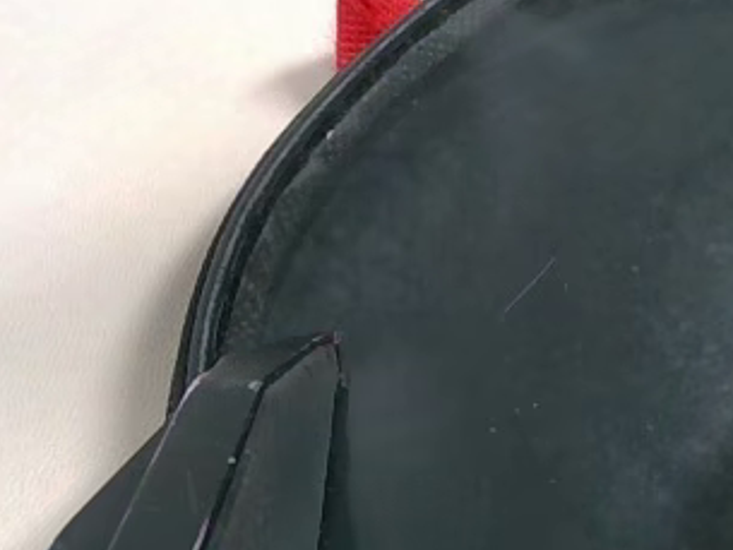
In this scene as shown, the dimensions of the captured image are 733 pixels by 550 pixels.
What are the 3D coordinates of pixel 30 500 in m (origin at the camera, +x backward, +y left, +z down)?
(-0.113, 0.038, 0.026)

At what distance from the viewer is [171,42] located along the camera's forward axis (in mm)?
150

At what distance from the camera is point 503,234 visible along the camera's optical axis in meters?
0.114

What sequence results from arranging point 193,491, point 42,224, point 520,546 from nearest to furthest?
point 193,491, point 520,546, point 42,224

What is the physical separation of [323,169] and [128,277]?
0.098ft

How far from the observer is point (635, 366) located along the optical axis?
0.341 ft

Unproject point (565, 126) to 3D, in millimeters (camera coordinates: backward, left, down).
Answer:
(-120, -26, -19)

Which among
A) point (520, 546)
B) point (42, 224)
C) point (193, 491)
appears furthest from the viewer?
point (42, 224)

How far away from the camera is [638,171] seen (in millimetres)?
117

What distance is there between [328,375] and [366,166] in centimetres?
3.2

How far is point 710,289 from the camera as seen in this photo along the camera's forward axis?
107 mm

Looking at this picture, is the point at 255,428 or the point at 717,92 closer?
the point at 255,428

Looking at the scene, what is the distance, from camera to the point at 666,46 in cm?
12.4

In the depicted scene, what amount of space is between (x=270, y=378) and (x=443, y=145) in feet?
0.162

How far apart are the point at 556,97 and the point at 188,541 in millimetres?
80

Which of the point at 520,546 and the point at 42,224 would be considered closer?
the point at 520,546

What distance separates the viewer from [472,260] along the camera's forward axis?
0.113 metres

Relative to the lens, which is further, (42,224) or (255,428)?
(42,224)

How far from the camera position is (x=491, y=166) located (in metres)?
0.119

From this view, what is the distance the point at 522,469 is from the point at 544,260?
1.03 inches

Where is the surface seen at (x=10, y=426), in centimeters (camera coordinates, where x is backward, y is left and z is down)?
(-11.8, 4.2, 1.8)

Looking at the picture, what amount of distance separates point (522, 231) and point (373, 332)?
22 mm

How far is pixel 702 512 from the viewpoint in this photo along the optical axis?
95mm
